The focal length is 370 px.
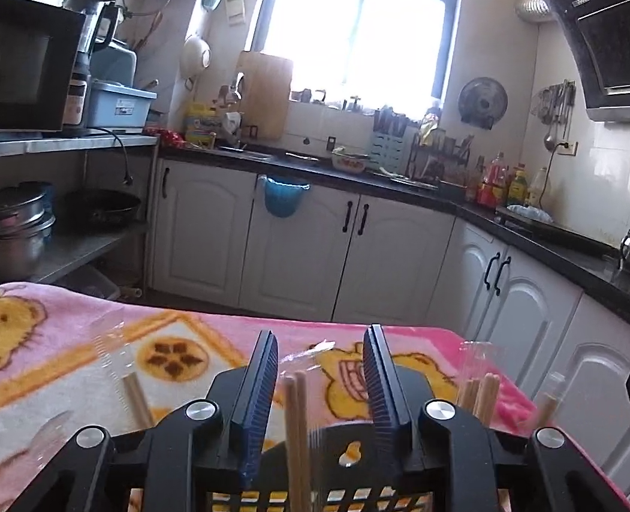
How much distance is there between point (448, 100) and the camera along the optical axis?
183.3 centimetres

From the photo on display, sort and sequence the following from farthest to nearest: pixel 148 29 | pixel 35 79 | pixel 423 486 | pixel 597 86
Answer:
pixel 148 29
pixel 597 86
pixel 35 79
pixel 423 486

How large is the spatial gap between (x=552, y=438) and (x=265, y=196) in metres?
1.39

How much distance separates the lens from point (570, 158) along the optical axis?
1.43 metres

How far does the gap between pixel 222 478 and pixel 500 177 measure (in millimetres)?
1825

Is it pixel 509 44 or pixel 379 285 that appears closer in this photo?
pixel 379 285

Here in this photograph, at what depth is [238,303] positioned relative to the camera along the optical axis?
5.212ft

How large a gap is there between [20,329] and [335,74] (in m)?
1.97

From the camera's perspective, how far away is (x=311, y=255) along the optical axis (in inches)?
59.37

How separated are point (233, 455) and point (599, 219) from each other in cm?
166.7

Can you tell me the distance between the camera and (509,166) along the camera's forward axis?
1.87m

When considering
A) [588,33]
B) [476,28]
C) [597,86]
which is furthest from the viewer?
[476,28]

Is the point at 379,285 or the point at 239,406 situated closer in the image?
the point at 239,406

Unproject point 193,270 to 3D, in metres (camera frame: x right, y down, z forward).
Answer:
(-0.525, 0.063, 1.540)

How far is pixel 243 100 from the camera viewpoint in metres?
1.79

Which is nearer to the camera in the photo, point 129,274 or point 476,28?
point 129,274

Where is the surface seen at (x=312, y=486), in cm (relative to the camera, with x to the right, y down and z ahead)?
(-0.1, 11.4, 15.8)

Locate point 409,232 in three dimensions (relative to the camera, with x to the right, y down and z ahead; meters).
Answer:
(0.386, -0.097, 1.476)

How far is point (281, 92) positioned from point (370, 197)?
2.810 feet

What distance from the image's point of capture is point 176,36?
1.47 meters

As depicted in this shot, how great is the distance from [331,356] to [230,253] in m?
1.08

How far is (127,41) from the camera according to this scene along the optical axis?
1373 millimetres

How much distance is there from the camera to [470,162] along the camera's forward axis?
72.50 inches
